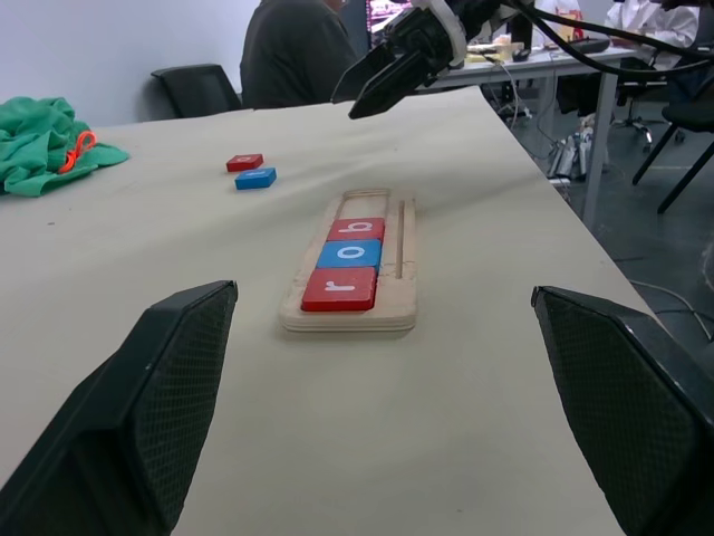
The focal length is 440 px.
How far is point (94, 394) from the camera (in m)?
0.059
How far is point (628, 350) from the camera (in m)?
0.068
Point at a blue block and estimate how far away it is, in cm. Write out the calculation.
Location: (348, 254)
Edges: (321, 252), (380, 255)
Apparent size = √((380 − 321)² + (255 − 252)²) = 59 px
Physical size ≈ 3.1 cm
Distance = focal length × physical size ÷ apparent size = 440 × 3.1 ÷ 59 = 23.1 cm
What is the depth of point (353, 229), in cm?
24.9
